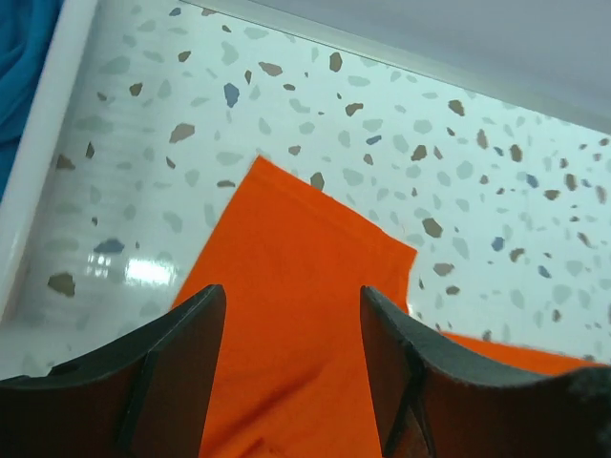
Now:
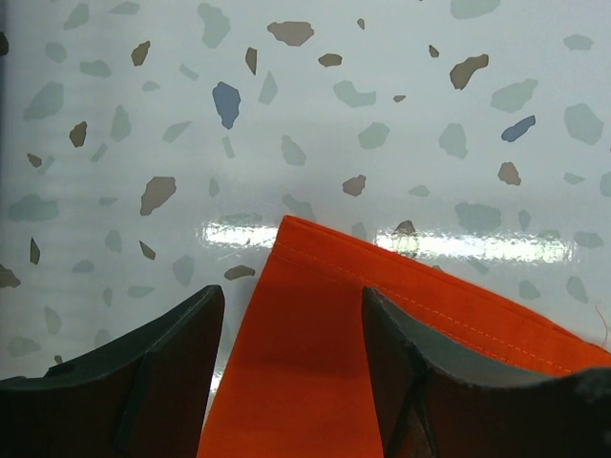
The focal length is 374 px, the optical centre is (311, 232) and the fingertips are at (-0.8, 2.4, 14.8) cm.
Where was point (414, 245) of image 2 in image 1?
[322, 184]
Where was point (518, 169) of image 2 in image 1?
[372, 158]
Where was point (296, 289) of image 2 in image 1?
[258, 197]
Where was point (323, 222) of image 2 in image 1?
[276, 165]
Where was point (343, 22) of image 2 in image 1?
[297, 71]
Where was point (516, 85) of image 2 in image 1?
[374, 120]
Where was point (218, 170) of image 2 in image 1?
[221, 127]
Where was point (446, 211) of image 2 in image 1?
[338, 171]
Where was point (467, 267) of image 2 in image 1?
[346, 199]
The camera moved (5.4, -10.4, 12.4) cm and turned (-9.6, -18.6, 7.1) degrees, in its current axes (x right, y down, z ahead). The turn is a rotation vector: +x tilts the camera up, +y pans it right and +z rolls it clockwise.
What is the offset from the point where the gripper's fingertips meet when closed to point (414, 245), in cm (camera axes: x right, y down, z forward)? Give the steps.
Same point in image 1: (322, 184)
Lens distortion: small
Corrected for the turn = (322, 184) rotated by (9.6, 18.6, -7.1) degrees = (441, 103)
Shift in y = 103 − 245 = -142 px
Pixels from centre = 103 − 232 = -129 px
Depth = (focal length × move down − pixels from centre × move ahead) ÷ shift = (374 × (-10.4) − (-129) × 12.4) ÷ (-142) = (-3889.6 − (-1599.6)) ÷ (-142) = -2290 ÷ (-142) = 16.1 cm
Right of the camera = (x − centre x) × depth ÷ focal length = (414 − 311) × 16.1 ÷ 374 = 4.4 cm
Down from the camera = (y − centre y) × depth ÷ focal length = (245 − 232) × 16.1 ÷ 374 = 0.6 cm
Offset = (right, down, depth) − fingertips = (4.4, 0.6, 16.1) − (-0.8, 2.4, 14.8) = (5.2, -1.8, 1.3) cm
Would the fingertips close on that exact spot? no
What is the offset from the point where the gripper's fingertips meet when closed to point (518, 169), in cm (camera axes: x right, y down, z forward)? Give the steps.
Same point in image 1: (372, 158)
Lens distortion: small
Corrected for the turn = (372, 158) rotated by (9.6, 18.6, -7.1) degrees = (500, 60)
Shift in y = 60 − 169 = -109 px
Pixels from centre = 60 − 232 = -172 px
Depth = (focal length × move down − pixels from centre × move ahead) ÷ shift = (374 × (-10.4) − (-172) × 12.4) ÷ (-109) = (-3889.6 − (-2132.8)) ÷ (-109) = -1756.8 ÷ (-109) = 16.1 cm
Right of the camera = (x − centre x) × depth ÷ focal length = (518 − 311) × 16.1 ÷ 374 = 8.9 cm
Down from the camera = (y − centre y) × depth ÷ focal length = (169 − 232) × 16.1 ÷ 374 = -2.7 cm
Offset = (right, down, depth) − fingertips = (8.9, -2.7, 16.1) − (-0.8, 2.4, 14.8) = (9.7, -5.1, 1.3) cm
Would the fingertips close on that exact spot? no
